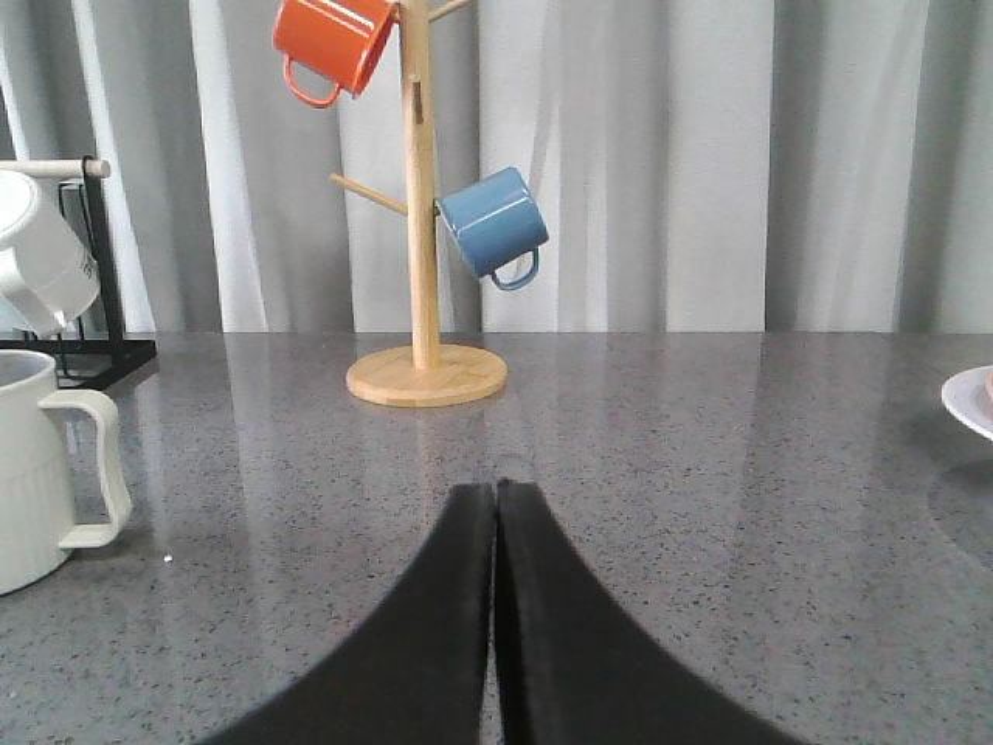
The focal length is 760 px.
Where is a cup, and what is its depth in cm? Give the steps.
Pixel: (494, 221)
Edge pixels: (461, 252), (538, 213)
Span in pixels = √((538 - 461)² + (252 - 213)²) = 86 px
Actual span ≈ 6.6 cm
Depth = focal length × actual span / span in pixels = 760 × 6.6 / 86 = 58.3 cm
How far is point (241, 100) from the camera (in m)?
0.725
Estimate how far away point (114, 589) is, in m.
0.351
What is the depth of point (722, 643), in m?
0.307
